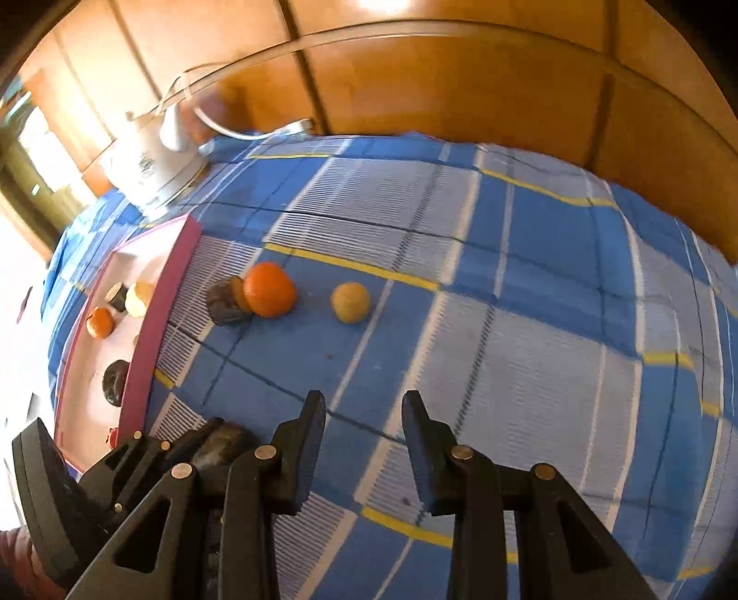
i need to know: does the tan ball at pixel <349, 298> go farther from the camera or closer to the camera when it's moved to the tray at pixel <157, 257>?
farther
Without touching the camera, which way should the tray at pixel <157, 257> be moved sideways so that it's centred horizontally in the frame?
right
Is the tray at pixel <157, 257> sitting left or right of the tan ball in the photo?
left
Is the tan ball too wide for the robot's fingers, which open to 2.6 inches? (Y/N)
N.
